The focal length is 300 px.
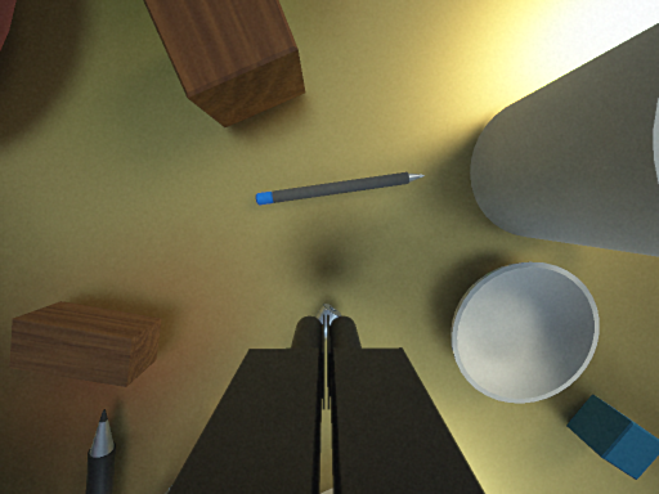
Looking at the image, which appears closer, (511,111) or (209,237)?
(511,111)

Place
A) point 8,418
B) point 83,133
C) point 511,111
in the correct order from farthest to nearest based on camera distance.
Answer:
point 8,418 > point 83,133 > point 511,111

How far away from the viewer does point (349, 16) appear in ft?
0.58

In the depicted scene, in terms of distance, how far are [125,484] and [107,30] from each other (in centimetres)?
29.9

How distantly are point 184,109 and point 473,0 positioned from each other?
0.599 ft

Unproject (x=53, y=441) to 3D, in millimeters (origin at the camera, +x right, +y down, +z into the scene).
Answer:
(-192, 136, 210)

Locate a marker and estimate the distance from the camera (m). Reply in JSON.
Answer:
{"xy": [101, 459], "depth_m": 0.197}

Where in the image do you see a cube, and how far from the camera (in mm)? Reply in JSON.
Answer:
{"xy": [229, 54], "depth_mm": 129}

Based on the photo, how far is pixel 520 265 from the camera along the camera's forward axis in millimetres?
175

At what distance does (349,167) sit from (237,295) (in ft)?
0.36

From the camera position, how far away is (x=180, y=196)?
0.19 metres

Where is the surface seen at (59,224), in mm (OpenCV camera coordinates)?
(-170, -14, 190)

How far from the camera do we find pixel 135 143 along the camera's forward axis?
18.5 centimetres

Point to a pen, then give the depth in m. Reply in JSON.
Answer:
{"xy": [336, 188], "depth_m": 0.183}

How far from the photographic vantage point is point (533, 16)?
0.18 m

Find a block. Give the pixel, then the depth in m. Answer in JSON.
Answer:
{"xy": [614, 436], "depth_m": 0.186}

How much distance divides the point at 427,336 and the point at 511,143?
12.7 centimetres

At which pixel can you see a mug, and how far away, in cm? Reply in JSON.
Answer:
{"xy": [579, 155], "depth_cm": 10.9}

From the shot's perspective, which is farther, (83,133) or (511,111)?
(83,133)

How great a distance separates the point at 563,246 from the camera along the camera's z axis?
0.647 ft

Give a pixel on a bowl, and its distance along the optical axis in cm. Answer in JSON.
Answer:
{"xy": [524, 332], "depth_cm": 20.0}

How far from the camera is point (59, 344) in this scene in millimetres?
169

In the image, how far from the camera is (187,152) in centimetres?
18.6
